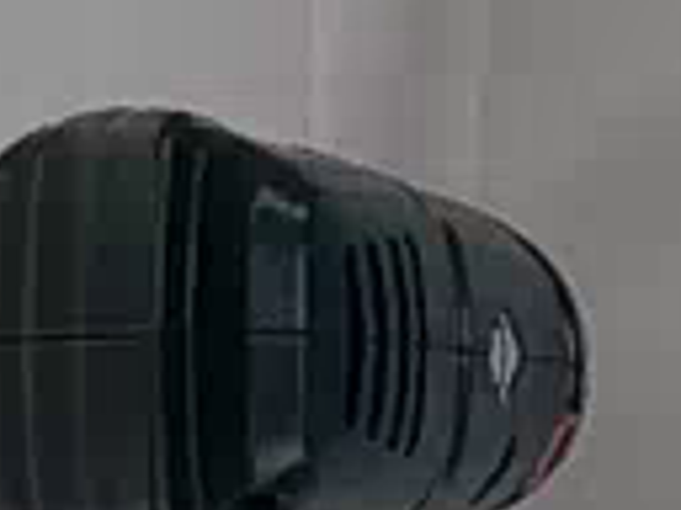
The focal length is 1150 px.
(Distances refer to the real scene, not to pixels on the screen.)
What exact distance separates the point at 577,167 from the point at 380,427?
2.656 feet

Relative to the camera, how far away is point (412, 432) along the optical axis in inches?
4.54

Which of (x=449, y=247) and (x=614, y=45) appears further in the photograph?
(x=614, y=45)

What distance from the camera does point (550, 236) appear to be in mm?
880

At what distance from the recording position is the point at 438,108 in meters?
0.92

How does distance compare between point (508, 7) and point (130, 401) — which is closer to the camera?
point (130, 401)

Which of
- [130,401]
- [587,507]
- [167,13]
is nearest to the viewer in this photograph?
[130,401]

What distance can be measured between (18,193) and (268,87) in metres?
0.68

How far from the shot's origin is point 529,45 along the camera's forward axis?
93.0 centimetres

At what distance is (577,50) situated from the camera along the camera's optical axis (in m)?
0.92

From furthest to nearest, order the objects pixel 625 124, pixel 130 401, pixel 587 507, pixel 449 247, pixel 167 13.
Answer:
pixel 625 124 → pixel 587 507 → pixel 167 13 → pixel 449 247 → pixel 130 401

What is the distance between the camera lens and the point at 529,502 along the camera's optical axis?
82.3 cm

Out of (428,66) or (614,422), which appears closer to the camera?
(614,422)

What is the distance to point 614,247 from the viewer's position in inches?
34.26

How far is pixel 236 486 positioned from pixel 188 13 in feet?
1.76

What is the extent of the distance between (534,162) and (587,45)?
0.11m

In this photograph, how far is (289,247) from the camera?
0.337 ft

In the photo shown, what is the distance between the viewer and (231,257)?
0.10m

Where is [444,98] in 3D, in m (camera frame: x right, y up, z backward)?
(0.085, 0.123, -0.926)

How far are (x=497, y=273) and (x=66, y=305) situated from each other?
59 millimetres

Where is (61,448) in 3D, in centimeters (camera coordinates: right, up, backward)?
(-2.4, -1.7, -10.0)

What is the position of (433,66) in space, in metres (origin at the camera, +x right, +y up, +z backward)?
(0.077, 0.149, -0.936)

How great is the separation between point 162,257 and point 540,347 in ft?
0.21
